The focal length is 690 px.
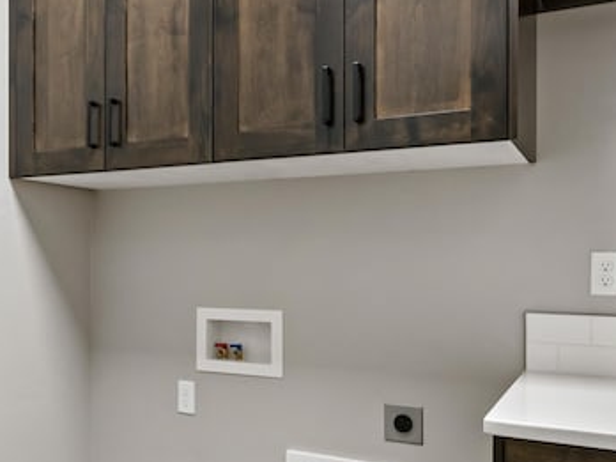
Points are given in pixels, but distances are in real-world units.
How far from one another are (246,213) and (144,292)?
1.64 feet

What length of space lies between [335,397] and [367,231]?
0.52m

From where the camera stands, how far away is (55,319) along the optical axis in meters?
2.33

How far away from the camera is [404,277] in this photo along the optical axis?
2028 millimetres

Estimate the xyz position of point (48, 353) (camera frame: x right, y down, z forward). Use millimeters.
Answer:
(-899, 423, 2298)

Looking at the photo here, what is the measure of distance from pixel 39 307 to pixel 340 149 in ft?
4.01

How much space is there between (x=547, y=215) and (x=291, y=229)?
0.75m

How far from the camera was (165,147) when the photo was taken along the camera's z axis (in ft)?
6.21

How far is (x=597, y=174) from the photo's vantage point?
1838 mm

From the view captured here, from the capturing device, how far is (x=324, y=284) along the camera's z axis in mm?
2131

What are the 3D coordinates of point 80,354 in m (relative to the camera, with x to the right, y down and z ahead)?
(-0.84, 0.46, 2.45)

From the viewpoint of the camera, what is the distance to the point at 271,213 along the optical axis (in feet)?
7.26

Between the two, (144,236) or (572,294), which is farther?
(144,236)

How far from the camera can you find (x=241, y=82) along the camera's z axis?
181 cm

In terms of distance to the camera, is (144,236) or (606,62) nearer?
(606,62)

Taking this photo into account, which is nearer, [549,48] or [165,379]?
[549,48]

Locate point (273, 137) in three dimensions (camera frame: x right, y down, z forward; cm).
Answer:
(-9, -24, 176)

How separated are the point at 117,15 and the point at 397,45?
2.77 ft

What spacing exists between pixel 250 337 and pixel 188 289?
10.7 inches

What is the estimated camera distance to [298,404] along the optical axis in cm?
216

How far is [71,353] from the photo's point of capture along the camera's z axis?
240 centimetres
